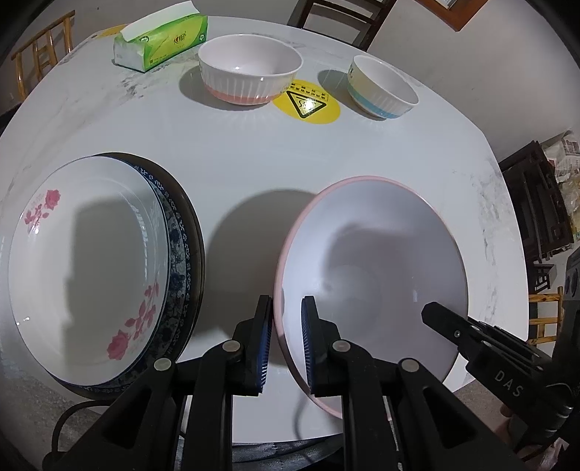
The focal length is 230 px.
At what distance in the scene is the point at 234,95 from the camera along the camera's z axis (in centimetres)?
19.4

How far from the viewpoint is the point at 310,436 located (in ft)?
0.468

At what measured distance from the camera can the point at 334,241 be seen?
17.4 centimetres

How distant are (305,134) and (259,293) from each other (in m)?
0.181

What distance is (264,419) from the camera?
14.0 centimetres

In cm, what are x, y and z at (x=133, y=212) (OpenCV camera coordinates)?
(-12.5, -2.0, 14.9)

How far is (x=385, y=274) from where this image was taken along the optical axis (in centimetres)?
18.5

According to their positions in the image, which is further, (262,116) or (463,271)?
(262,116)

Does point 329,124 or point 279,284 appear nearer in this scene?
point 279,284

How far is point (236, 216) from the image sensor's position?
0.188m

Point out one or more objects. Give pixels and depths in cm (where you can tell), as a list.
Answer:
- yellow warning sticker (307, 101): 26.4 cm
- green tissue box (160, 41)
- white marble table (252, 149): 21.5 cm
- wide pink-rimmed plate (371, 260): 18.6 cm
- blue-banded bowl (381, 92): 23.2 cm
- pink-banded bowl (248, 72)

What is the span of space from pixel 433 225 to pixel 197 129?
0.787ft

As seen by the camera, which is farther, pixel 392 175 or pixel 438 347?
pixel 392 175

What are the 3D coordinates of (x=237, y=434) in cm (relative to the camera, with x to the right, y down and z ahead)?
(-4.4, 16.3, 12.9)

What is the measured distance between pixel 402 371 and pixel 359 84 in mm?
315

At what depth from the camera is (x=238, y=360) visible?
7.2 cm

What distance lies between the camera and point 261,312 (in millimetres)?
98

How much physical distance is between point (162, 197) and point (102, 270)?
77mm
